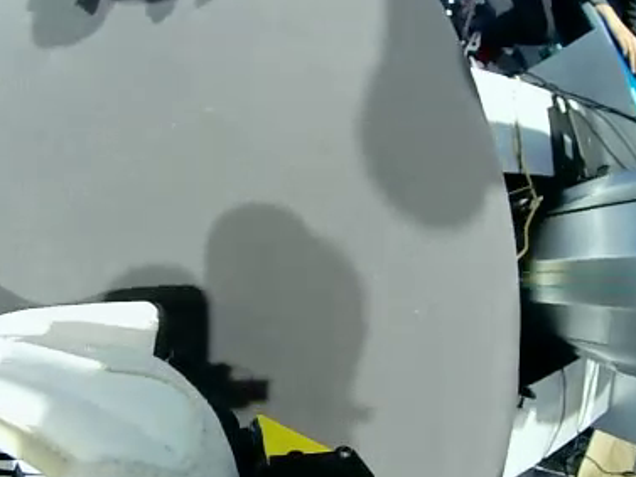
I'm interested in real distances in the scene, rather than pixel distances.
Distance (the spot at pixel (x=331, y=103), the spot at pixel (x=164, y=208)): 145 mm
the spot at pixel (x=436, y=225) z-depth: 275 mm
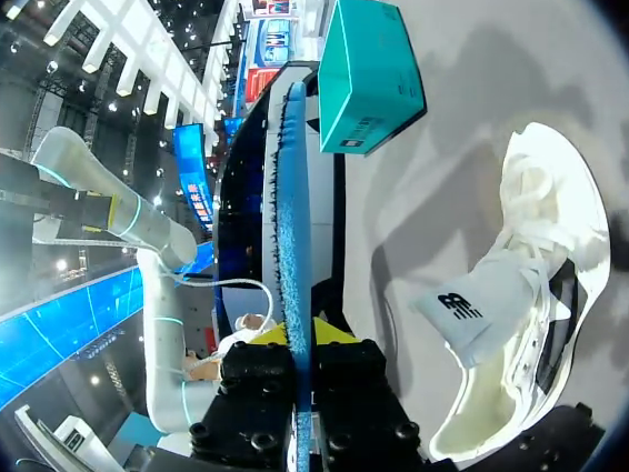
Distance (the spot at pixel (x=359, y=264), the spot at pixel (x=239, y=76)): 7626 mm
the spot at pixel (x=277, y=77) z-depth: 2431 mm
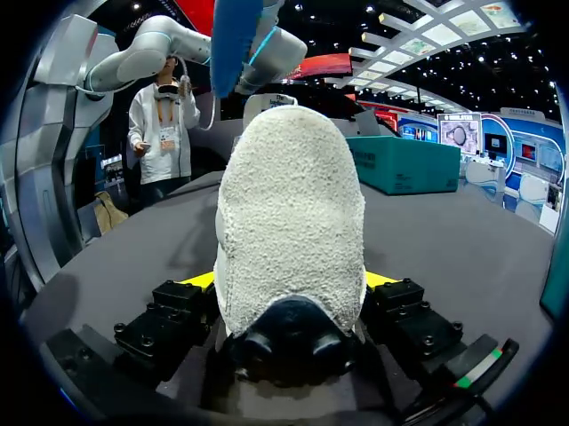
Distance (the spot at pixel (x=224, y=198), the spot at pixel (x=396, y=305)): 85 mm
the spot at pixel (x=356, y=256) z-depth: 67 mm
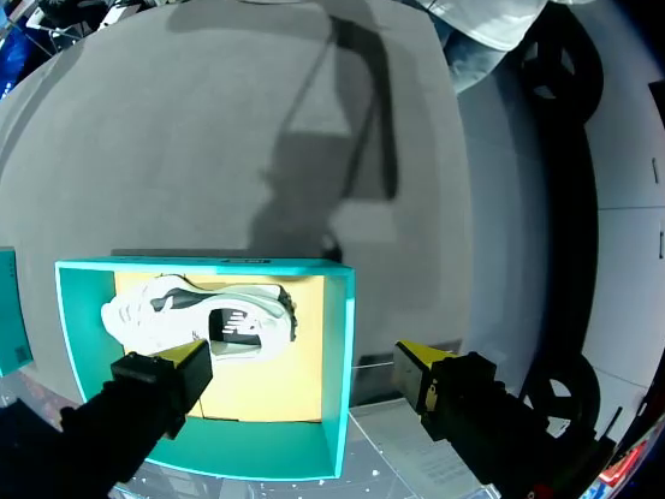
Distance (the spot at pixel (x=243, y=206), the spot at pixel (x=292, y=189)): 76 mm
the spot at pixel (x=143, y=250) z-depth: 322 mm
